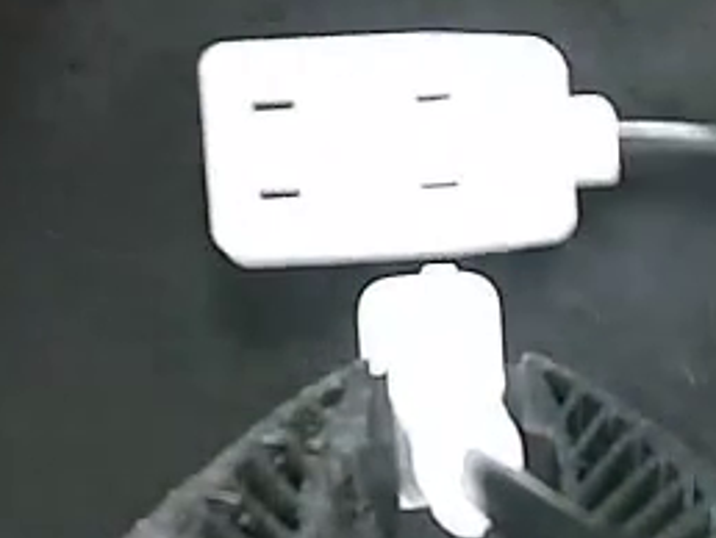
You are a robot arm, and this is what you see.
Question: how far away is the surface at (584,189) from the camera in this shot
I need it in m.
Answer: Roughly 0.192 m.

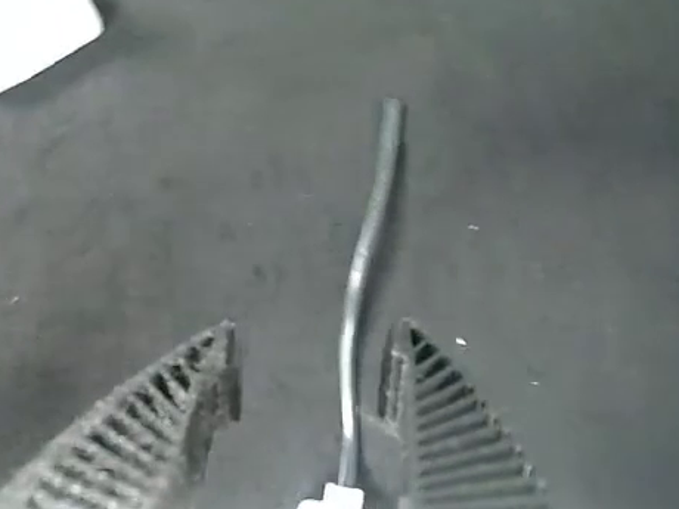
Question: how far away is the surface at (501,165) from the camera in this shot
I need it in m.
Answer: Roughly 0.222 m.

